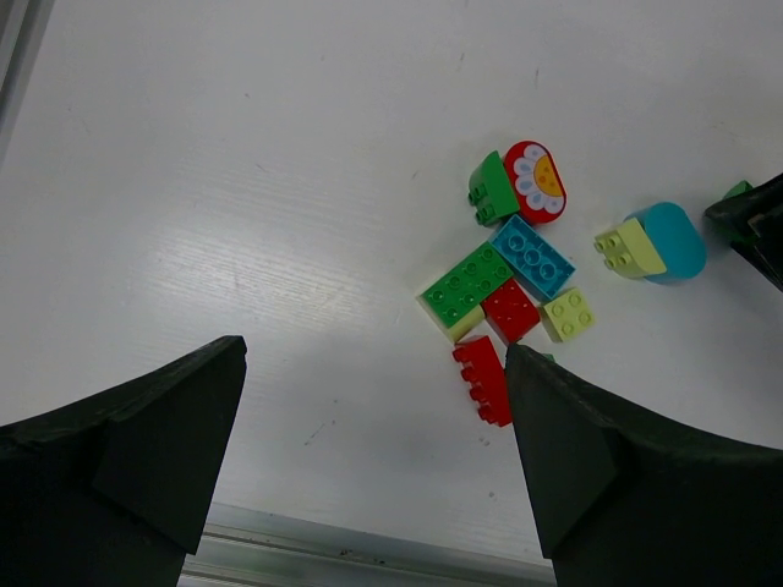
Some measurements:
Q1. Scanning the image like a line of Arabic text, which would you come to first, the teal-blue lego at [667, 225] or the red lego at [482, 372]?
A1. the teal-blue lego

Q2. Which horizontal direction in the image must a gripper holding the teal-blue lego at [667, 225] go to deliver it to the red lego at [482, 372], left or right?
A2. left

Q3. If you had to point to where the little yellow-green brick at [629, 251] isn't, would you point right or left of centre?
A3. left

